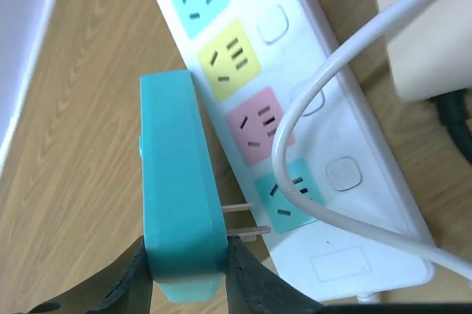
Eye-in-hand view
Looking down the gripper's axis, the fingertips are behind the white power strip located at (249, 45) by 10.1 centimetres.
To be level with the socket located at (229, 60), the gripper must still advance 10.4 centimetres.
The left/right gap between the gripper fingers and the socket located at (229, 60) measures 2.1 centimetres to the right.
Centering the tool tip on the white power strip located at (249, 45) calls for a sideways translation of 3.1 centimetres to the right.
